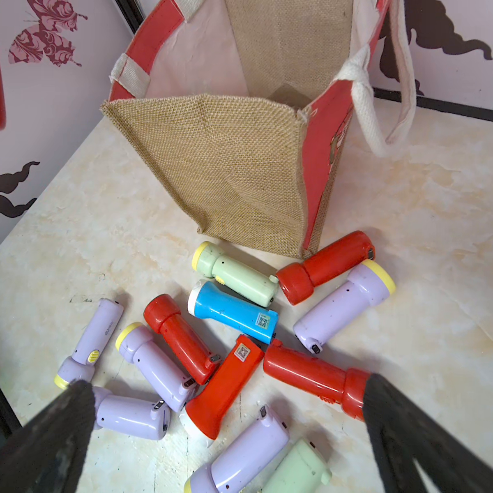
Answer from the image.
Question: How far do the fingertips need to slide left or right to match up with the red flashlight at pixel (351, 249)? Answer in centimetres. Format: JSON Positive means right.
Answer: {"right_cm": 15.0}

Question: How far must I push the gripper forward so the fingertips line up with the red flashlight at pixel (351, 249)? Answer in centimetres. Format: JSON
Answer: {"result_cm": 23.7}

